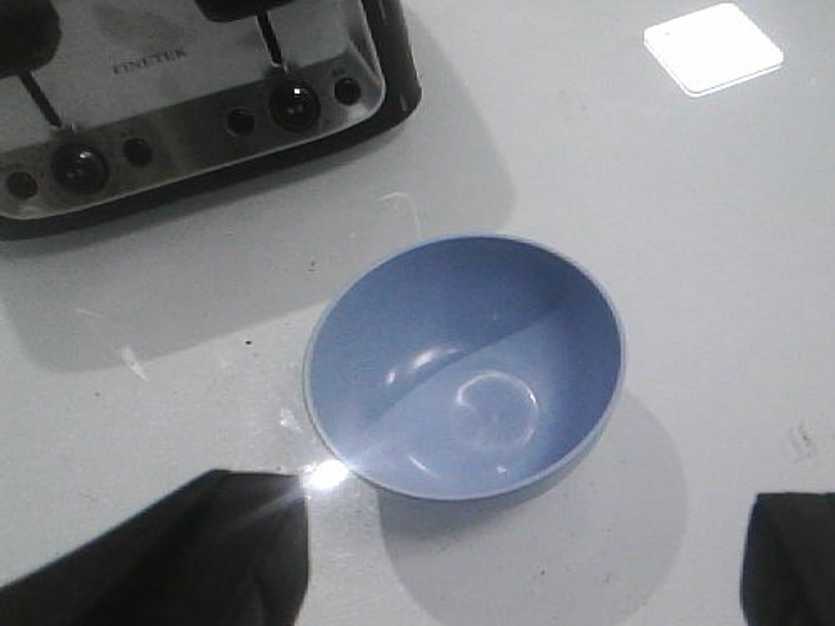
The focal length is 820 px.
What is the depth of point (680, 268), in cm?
43.1
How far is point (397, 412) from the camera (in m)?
0.381
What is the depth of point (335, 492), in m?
0.369
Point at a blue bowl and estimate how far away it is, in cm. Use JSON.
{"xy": [462, 369], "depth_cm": 39.5}
